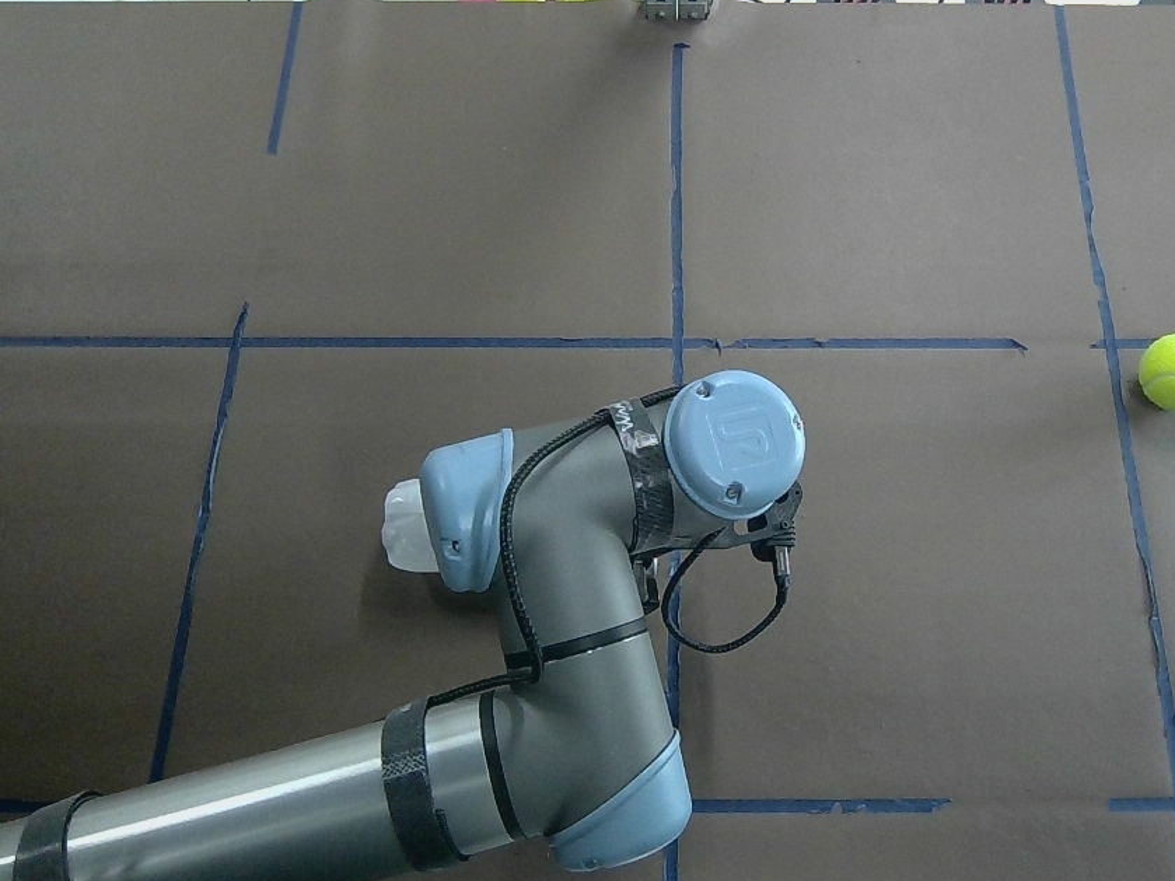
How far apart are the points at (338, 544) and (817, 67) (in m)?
0.669
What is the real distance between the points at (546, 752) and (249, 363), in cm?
58.3
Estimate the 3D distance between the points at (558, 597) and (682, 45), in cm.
73.9
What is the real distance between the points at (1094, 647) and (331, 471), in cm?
66.1
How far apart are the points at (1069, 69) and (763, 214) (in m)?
0.369
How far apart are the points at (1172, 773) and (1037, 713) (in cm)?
11.0
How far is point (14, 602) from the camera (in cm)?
80.6
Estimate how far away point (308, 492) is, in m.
0.844
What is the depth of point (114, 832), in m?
0.454
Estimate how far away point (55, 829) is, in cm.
45.8
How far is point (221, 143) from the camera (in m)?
0.975
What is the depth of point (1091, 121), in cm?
98.5
